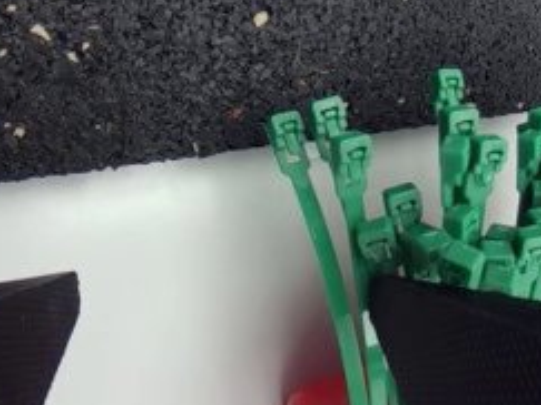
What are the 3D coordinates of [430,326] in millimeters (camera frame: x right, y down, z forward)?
(28, 22, 85)

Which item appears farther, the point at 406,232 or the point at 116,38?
the point at 116,38

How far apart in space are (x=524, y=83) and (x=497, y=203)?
0.052 m

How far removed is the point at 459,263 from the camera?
3.59 inches

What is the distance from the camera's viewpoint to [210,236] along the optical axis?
0.169 metres

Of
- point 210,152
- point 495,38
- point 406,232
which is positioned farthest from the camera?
point 495,38

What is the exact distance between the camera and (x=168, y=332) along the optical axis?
0.575 ft

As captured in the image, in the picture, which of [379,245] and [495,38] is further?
[495,38]

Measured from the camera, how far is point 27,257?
0.149 metres

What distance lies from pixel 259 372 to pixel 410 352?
114 millimetres

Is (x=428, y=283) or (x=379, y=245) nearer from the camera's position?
(x=428, y=283)

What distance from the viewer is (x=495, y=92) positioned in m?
0.181

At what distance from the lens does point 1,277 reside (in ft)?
0.485

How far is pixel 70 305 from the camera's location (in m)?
0.100

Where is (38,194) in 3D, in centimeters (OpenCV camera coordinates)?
(-7.1, -0.1, 14.4)

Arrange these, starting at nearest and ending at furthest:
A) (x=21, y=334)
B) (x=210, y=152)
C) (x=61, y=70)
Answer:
(x=21, y=334), (x=61, y=70), (x=210, y=152)

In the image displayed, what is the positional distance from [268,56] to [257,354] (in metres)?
0.112

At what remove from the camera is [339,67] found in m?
0.157

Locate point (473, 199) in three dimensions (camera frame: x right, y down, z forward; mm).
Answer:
(41, 0, 97)

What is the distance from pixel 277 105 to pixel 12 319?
0.104 meters

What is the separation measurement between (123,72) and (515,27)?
0.490 ft

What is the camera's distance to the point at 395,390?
0.422ft

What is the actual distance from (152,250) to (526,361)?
0.419ft
